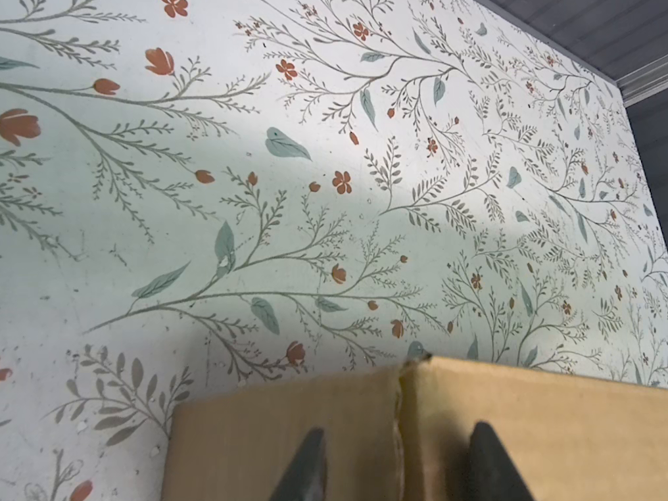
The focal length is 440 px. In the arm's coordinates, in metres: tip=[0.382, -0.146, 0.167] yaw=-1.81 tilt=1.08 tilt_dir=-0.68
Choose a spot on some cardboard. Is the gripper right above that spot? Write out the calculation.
Cardboard: at (665, 478)
Going straight down, the gripper lands at: (392, 455)
Gap right in the image ≈ 0.102 m
Gap up in the image ≈ -0.008 m
Image right, in the arm's axes = (cos(yaw), sin(yaw)) = (cos(-1.81), sin(-1.81)) = (-0.237, -0.972)
Image up, in the arm's axes = (-sin(yaw), cos(yaw)) = (0.972, -0.237)
Move = gap right × image right + gap up × image up = 0.102 × (-0.237, -0.972) + (-0.008) × (0.972, -0.237) = (-0.032, -0.097) m
Target = tip + move = (0.382, -0.146) + (-0.032, -0.097) = (0.350, -0.243) m
Length of the move = √((-0.032)² + (-0.097)²) = 0.102 m
Lined up (within 0.02 m)? 0.102 ≥ 0.02, so no
